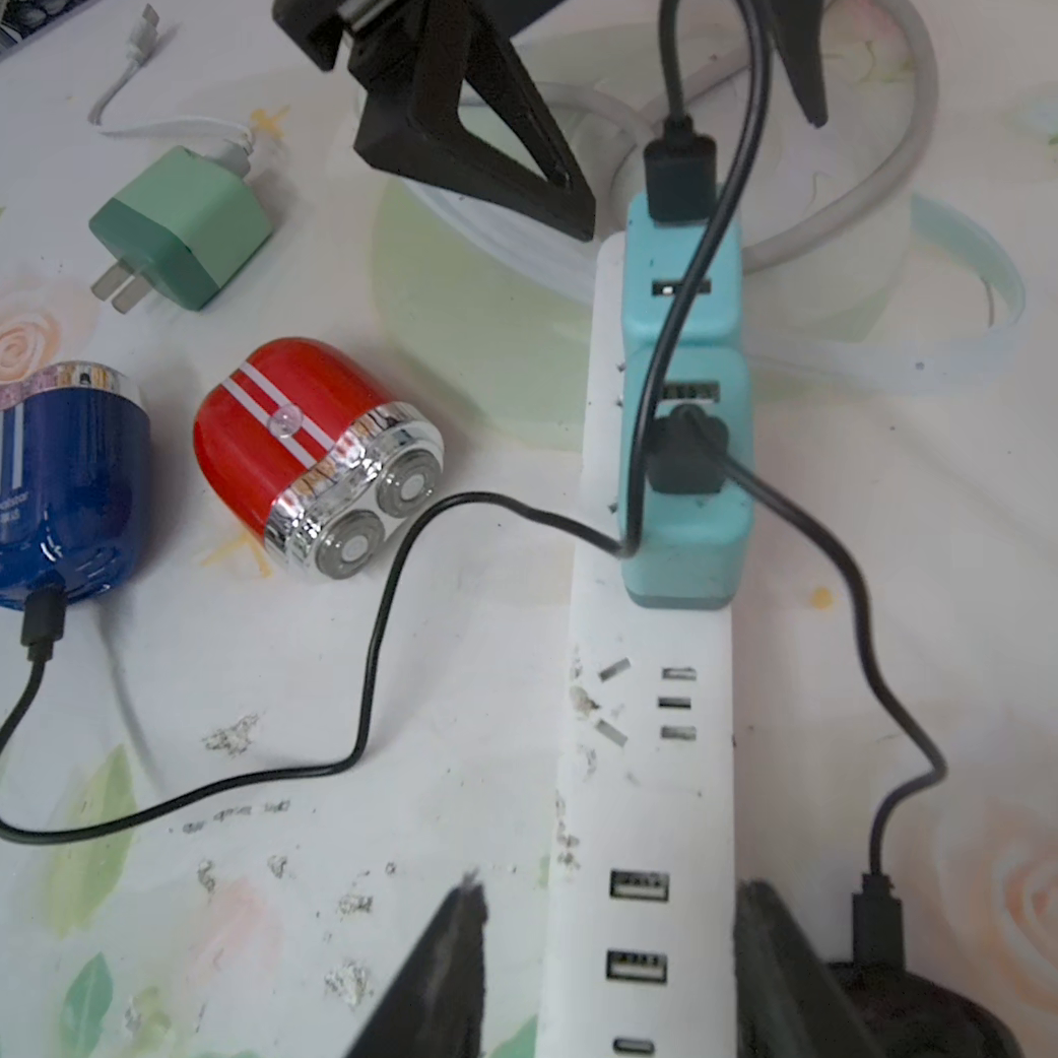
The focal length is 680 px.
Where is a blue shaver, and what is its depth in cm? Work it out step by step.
Position in the image: (48, 487)
Opposite edges: (47, 367), (47, 584)
Apparent span = 584 - 367 = 217 px
Actual span ~ 6.5 cm
Distance = focal length * actual span / apparent span = 680 * 6.5 / 217 = 20.4 cm
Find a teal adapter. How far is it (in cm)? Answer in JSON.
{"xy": [718, 315], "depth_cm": 14.0}
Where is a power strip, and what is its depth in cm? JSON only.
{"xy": [652, 781], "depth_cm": 15.2}
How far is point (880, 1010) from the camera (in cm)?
13.1
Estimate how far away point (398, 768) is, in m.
0.19
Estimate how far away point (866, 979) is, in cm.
13.7
